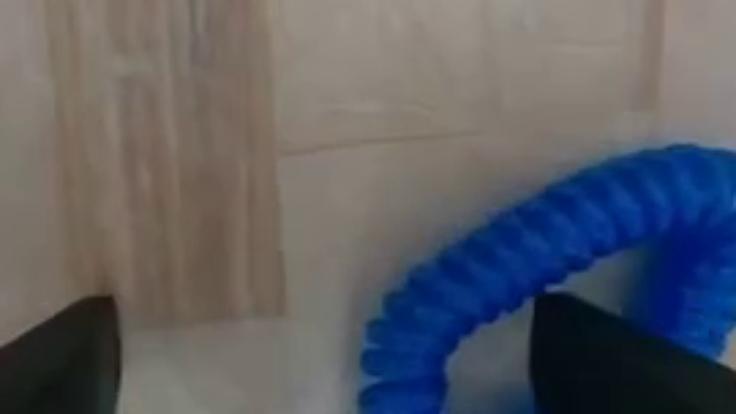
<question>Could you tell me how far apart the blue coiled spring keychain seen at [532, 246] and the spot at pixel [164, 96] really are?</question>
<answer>about 4.4 centimetres</answer>
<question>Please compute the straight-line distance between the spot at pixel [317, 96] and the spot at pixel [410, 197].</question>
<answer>about 1.7 centimetres</answer>
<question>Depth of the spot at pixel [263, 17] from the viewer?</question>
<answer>about 9.6 centimetres</answer>
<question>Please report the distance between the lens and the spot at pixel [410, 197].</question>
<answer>about 10.6 centimetres</answer>
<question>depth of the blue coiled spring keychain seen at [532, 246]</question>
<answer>about 10.1 centimetres</answer>
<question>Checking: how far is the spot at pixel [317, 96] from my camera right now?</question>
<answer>about 10.0 centimetres</answer>
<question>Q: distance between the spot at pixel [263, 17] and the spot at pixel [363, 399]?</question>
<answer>about 4.5 centimetres</answer>
